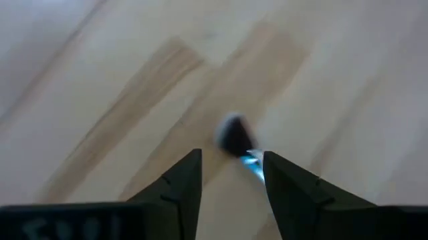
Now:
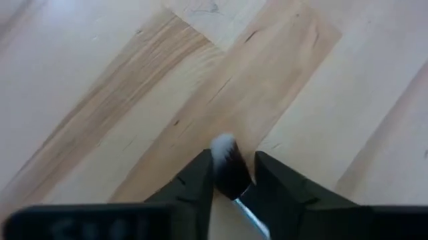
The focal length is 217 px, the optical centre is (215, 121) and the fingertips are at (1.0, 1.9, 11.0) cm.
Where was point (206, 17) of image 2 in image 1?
[204, 42]
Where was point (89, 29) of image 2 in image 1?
[115, 55]
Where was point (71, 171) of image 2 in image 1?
[101, 161]
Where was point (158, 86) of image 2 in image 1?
[169, 94]
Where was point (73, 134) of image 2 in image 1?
[103, 133]
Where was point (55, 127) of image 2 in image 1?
[90, 129]
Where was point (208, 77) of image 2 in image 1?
[208, 85]
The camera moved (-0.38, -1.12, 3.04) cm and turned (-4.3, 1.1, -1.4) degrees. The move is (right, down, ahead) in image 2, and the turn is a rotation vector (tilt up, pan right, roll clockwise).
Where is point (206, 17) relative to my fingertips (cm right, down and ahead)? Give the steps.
Match in image 1: (204, 42)
Lens distortion: small
With the camera's turn undone = (204, 42) rotated by (4.3, -1.1, 1.4) degrees = (202, 23)
Parallax in y = 23 − 17 = 6 px, too small to triangulate
Depth ≈ 11.0 cm
Right of the camera = (x − centre x) × depth ÷ focal length = (206 − 215) × 11.0 ÷ 217 = -0.5 cm
Down from the camera = (y − centre y) × depth ÷ focal length = (17 − 121) × 11.0 ÷ 217 = -5.3 cm
From the fingertips = (right, down, depth) − fingertips = (-0.5, -5.3, 11.0) − (1.0, 1.9, 11.0) = (-1.5, -7.2, 0.0) cm
If I closed now, would that point be between the fingertips? no
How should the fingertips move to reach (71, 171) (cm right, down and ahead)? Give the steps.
Match in image 1: (101, 161)
Lens distortion: small
With the camera's turn undone = (101, 161) rotated by (4.3, -1.1, 1.4) degrees = (96, 142)
Parallax in y = 142 − 171 = -29 px
Pixels from centre = 142 − 121 = 21 px
Depth = (focal length × move down − pixels from centre × move ahead) ÷ parallax = (217 × (-1.12) − 21 × 3.04) ÷ (-29) = (-243.04 − 63.84) ÷ (-29) = -306.88 ÷ (-29) = 10.6 cm
Right of the camera = (x − centre x) × depth ÷ focal length = (71 − 215) × 10.6 ÷ 217 = -7.0 cm
Down from the camera = (y − centre y) × depth ÷ focal length = (171 − 121) × 10.6 ÷ 217 = 2.4 cm
From the fingertips = (right, down, depth) − fingertips = (-7.0, 2.4, 10.6) − (1.0, 1.9, 11.0) = (-8.0, 0.5, -0.4) cm
If I closed now, would that point be between the fingertips? no
